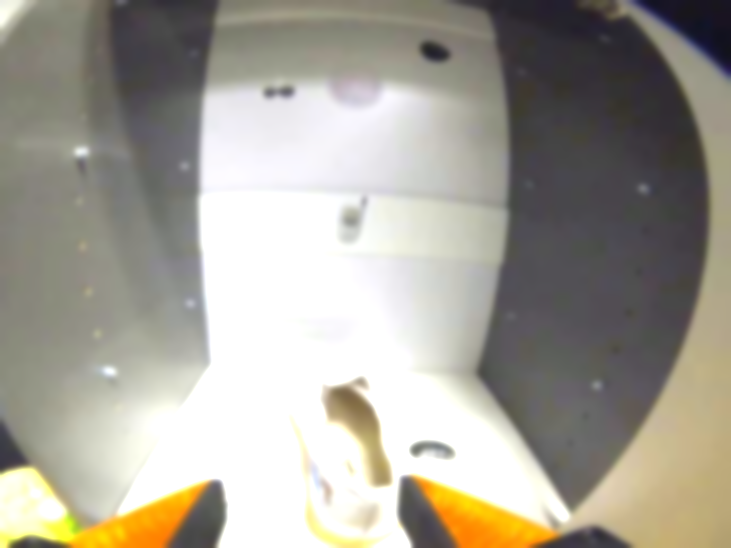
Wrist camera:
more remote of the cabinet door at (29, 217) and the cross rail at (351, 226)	cross rail
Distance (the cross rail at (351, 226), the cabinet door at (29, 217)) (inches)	12.1
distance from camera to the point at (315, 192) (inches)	14.8
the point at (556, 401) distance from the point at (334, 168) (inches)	13.3
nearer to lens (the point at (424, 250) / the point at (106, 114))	point at (106, 114)
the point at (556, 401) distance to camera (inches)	10.6
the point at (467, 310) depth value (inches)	16.6
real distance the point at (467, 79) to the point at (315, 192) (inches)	9.6
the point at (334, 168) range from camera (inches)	14.6
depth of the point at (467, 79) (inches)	14.0
